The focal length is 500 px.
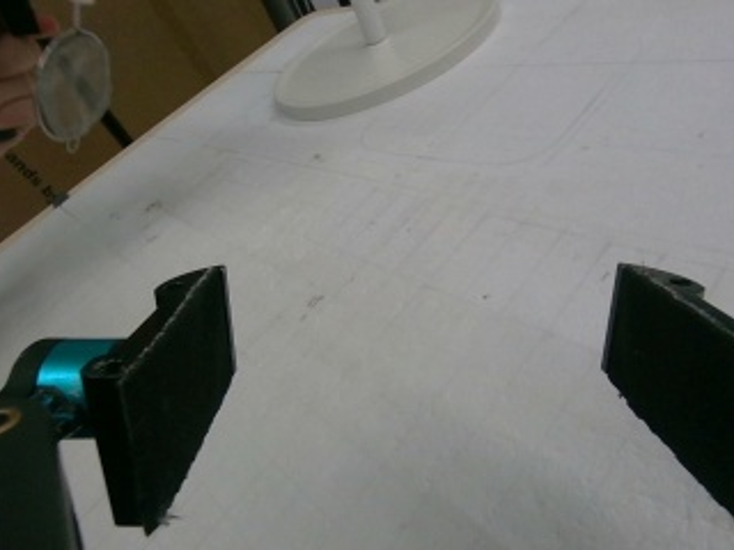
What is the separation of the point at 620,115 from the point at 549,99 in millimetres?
47

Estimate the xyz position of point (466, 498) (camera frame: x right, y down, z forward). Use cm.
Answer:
(3.0, 6.6, 14.8)

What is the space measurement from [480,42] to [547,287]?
255 mm

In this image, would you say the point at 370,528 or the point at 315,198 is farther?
the point at 315,198

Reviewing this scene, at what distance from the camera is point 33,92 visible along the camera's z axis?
303 mm

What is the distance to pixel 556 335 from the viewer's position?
17.3 centimetres

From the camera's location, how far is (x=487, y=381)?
17.2 centimetres

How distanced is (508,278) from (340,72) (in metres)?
0.29

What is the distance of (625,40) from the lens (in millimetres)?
292

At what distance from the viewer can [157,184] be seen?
0.44 metres

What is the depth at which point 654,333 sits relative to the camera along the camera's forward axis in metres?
0.09

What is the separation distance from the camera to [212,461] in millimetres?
197

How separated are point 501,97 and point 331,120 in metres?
0.14

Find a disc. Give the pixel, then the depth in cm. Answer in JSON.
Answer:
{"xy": [72, 69], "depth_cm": 29.9}

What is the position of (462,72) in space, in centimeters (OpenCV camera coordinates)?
(6.7, -14.4, 35.1)

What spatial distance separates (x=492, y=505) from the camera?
5.64 inches

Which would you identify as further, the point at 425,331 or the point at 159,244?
the point at 159,244

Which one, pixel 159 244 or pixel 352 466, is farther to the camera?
pixel 159 244
